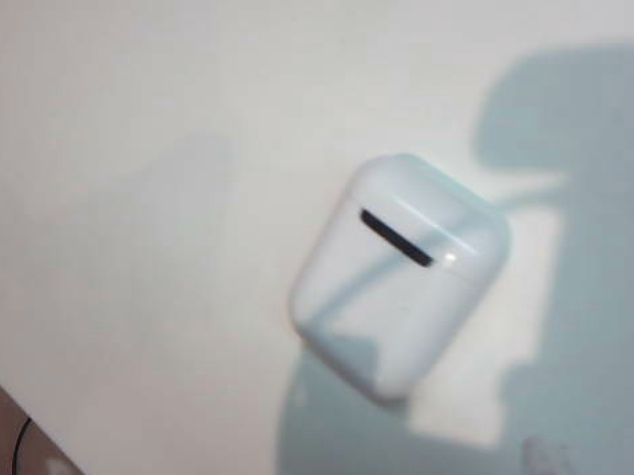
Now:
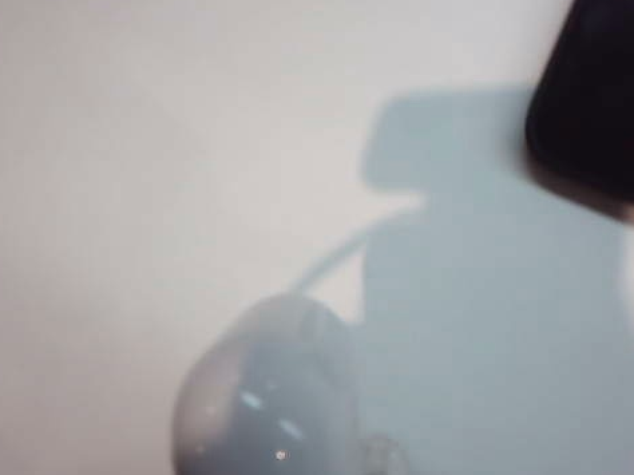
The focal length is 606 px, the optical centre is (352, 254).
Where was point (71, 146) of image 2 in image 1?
out of view
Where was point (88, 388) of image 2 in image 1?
[78, 147]
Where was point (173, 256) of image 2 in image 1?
[144, 11]
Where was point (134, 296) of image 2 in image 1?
[113, 55]
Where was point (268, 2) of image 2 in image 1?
out of view
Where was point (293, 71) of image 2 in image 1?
out of view
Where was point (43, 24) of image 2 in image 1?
out of view
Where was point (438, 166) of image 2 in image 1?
out of view
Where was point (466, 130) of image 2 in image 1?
out of view
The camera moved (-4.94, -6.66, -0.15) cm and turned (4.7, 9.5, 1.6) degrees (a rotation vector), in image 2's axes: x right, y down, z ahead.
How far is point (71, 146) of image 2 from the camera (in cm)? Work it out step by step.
Same point in image 1: out of view, so can't triangulate
Depth by eye: about 22.5 cm
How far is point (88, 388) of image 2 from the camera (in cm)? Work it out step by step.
Same point in image 1: (78, 147)
Lens distortion: small
Corrected for the turn = (78, 147) rotated by (-4.7, -9.5, -1.6) degrees = (-53, 200)
Shift in y = 200 - 388 = -188 px
Pixels from centre = 200 - 254 = -54 px
Depth = (focal length * move down - pixels from centre * move ahead) / shift = (606 * (-6.66) - (-54) * (-0.15)) / (-188) = (-4035.96 - 8.1) / (-188) = -4044.06 / (-188) = 21.5 cm
